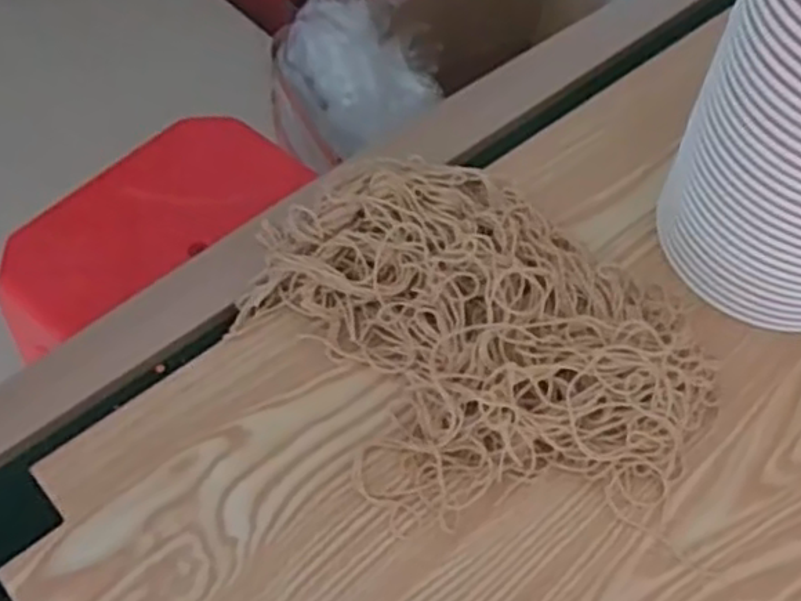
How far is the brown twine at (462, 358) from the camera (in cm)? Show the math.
Edges: (237, 326), (687, 326)
Physical size ≈ 27.1 cm
Apparent size = 687 - 237 = 450 px
Focal length ≈ 850 px
Depth = focal length · physical size / apparent size = 850 · 27.1 / 450 = 51.2 cm
